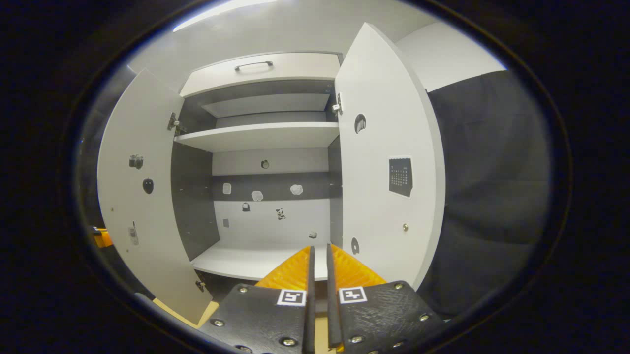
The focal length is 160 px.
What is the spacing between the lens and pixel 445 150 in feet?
2.151

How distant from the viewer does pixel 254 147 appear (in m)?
0.486

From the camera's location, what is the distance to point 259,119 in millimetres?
526

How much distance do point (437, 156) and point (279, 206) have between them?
0.532 m

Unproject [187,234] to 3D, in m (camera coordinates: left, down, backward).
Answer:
(0.358, 0.169, -0.306)

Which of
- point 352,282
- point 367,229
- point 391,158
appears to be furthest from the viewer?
point 367,229

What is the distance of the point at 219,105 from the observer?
1.243ft

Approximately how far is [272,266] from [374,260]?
1.024ft

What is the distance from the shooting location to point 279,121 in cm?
54.5

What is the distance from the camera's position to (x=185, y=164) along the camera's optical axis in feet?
1.081

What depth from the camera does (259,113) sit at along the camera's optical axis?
20.60 inches

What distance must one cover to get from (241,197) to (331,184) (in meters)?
0.328

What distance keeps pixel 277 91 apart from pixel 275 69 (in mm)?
85

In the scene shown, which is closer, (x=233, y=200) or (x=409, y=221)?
(x=409, y=221)

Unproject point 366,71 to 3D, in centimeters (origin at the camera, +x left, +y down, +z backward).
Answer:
(-7.3, -18.1, -16.8)

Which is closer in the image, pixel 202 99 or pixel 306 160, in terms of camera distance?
pixel 202 99

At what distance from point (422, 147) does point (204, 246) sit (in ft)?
1.938

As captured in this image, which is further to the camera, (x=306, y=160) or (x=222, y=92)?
(x=306, y=160)

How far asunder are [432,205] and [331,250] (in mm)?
94

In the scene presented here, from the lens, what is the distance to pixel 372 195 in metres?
0.204

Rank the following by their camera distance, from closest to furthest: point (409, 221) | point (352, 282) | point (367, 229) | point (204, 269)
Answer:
1. point (352, 282)
2. point (409, 221)
3. point (367, 229)
4. point (204, 269)

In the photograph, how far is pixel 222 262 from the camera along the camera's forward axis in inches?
13.32

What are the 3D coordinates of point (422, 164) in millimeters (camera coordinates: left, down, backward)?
(-86, -15, -107)
